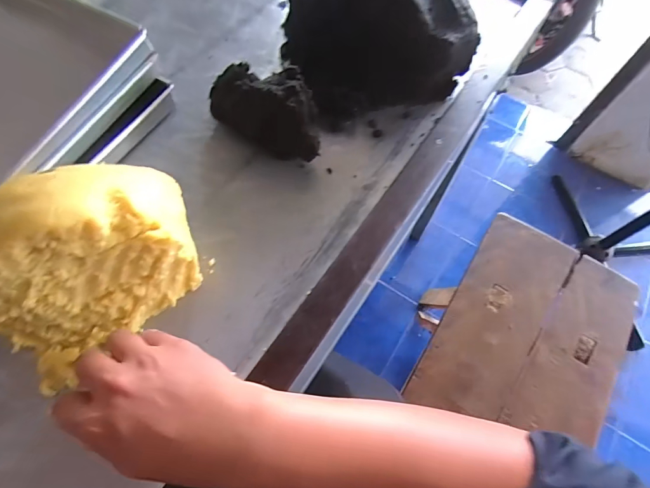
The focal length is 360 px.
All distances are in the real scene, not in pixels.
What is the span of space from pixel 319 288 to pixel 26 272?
0.745 feet

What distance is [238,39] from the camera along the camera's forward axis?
20.54 inches

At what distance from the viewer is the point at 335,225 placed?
15.27 inches

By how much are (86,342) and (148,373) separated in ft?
0.382

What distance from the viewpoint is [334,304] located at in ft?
1.113

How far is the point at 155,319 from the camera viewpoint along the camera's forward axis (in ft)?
1.120

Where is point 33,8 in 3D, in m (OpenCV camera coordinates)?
(-0.393, -0.318, 0.480)

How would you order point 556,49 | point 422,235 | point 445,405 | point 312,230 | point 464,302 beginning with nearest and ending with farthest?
point 312,230 → point 445,405 → point 464,302 → point 422,235 → point 556,49

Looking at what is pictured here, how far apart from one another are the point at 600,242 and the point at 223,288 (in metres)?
1.248

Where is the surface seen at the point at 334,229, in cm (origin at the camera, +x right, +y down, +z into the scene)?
(1.1, -1.6, 38.6)

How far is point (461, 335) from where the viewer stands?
1.905ft

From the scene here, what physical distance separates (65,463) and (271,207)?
285 mm

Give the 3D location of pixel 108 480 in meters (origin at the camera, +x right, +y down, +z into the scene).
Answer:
(-0.169, 0.184, 0.276)

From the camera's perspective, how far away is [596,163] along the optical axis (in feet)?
4.343

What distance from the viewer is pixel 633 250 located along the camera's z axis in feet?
4.025

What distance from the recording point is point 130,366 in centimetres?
24.7

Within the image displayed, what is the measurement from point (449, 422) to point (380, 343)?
858 mm

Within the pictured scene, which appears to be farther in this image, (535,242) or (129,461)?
(535,242)

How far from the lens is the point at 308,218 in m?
0.393

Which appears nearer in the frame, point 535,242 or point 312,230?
point 312,230

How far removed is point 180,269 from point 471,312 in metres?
0.474

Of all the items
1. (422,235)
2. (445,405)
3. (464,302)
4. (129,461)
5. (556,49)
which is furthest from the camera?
(556,49)

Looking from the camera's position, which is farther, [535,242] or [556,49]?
[556,49]
